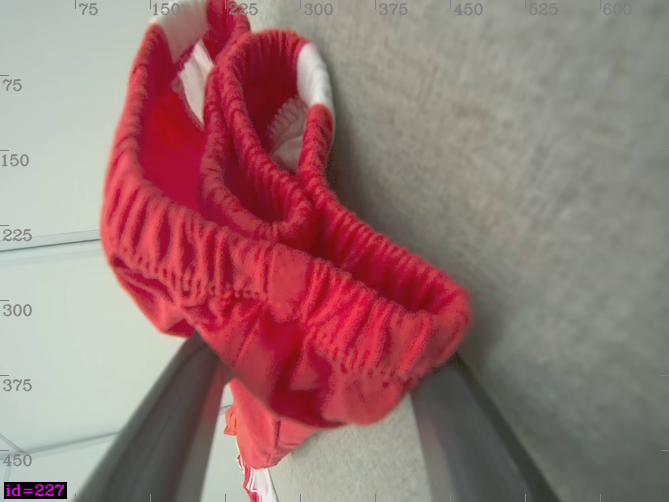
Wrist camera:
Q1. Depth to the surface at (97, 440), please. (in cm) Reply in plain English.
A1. Maybe 114.0 cm.

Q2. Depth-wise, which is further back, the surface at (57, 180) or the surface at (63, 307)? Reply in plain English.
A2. The surface at (63, 307) lies farther out.

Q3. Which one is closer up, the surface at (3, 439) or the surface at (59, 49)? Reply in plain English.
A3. The surface at (59, 49), I think.

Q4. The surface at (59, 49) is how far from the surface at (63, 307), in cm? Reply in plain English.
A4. Close to 58.6 cm.

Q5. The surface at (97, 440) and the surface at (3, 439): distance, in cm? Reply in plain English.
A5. Best guess: 28.6 cm.

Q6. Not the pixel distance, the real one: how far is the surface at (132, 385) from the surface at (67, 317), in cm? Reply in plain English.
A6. Around 39.0 cm.

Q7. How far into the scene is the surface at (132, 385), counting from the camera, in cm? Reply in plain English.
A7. Close to 106.7 cm.

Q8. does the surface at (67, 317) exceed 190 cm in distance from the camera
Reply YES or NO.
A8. NO

